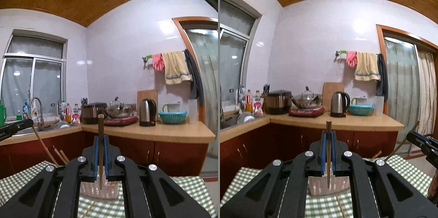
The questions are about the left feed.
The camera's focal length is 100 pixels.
Can you tell how much farther the camera is from the spot at pixel x=79, y=43 than from the spot at pixel x=147, y=124?
[A] 924 millimeters
[B] 3893 millimeters
[C] 1896 millimeters
[D] 450 millimeters
Answer:
[A]
Can you tell how much farther the camera is from the spot at pixel x=100, y=108 than from the wooden kitchen counter at x=158, y=132?
[A] 1025 millimeters
[B] 578 millimeters
Answer:
[B]
Can you tell how much farther the camera is from the spot at pixel x=58, y=60 than from the spot at pixel x=63, y=132?
[A] 182 millimeters
[B] 640 millimeters
[C] 1203 millimeters
[D] 341 millimeters
Answer:
[B]
In this picture, how far from the camera is the spot at pixel x=27, y=52?
[A] 152 millimeters
[B] 296 millimeters
[C] 576 millimeters
[D] 1123 millimeters
Answer:
[D]
What depth would a depth sensor at the camera report for the spot at pixel x=101, y=62?
[A] 1602 millimeters
[B] 779 millimeters
[C] 6781 millimeters
[D] 3296 millimeters
Answer:
[A]
What's the 3D distance the spot at pixel x=27, y=52 to the wooden kitchen counter at x=158, y=132?
[A] 2995 millimeters
[B] 2098 millimeters
[C] 4277 millimeters
Answer:
[B]
